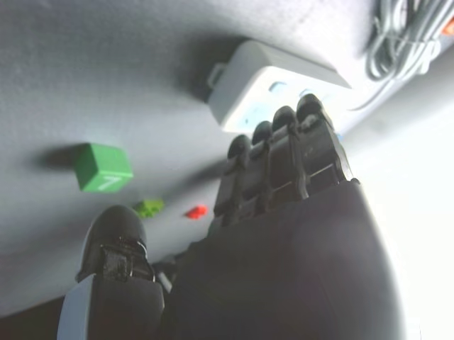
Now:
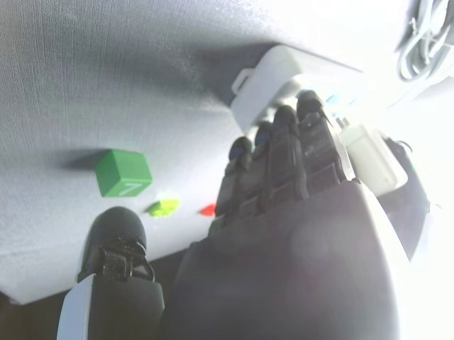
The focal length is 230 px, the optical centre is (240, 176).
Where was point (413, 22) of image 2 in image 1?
[376, 21]
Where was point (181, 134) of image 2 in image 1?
[160, 128]
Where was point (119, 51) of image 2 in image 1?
[93, 40]
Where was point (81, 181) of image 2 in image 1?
[60, 177]
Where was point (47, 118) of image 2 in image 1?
[22, 108]
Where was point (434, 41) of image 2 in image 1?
[400, 40]
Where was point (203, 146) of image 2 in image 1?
[184, 142]
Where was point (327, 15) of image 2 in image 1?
[294, 13]
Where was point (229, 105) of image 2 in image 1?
[206, 100]
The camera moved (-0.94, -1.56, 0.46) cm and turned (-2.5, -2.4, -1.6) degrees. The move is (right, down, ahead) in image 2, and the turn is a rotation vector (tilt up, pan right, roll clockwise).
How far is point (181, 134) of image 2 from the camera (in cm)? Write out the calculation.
Match in image 1: (160, 128)
Lens distortion: small
Corrected for the turn = (160, 128) rotated by (2.5, 2.4, 1.6) degrees = (171, 116)
Parallax in y = 116 - 134 = -18 px
Pixels from centre = 116 - 176 = -60 px
Depth = (focal length * move down - pixels from centre * move ahead) / parallax = (230 * (-1.56) - (-60) * 0.46) / (-18) = (-358.8 - (-27.6)) / (-18) = -331.2 / (-18) = 18.4 cm
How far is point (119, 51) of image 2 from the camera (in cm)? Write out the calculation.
Match in image 1: (93, 40)
Lens distortion: small
Corrected for the turn = (93, 40) rotated by (2.5, 2.4, 1.6) degrees = (106, 26)
Parallax in y = 26 - 51 = -25 px
Pixels from centre = 26 - 176 = -150 px
Depth = (focal length * move down - pixels from centre * move ahead) / parallax = (230 * (-1.56) - (-150) * 0.46) / (-25) = (-358.8 - (-69)) / (-25) = -289.8 / (-25) = 11.6 cm
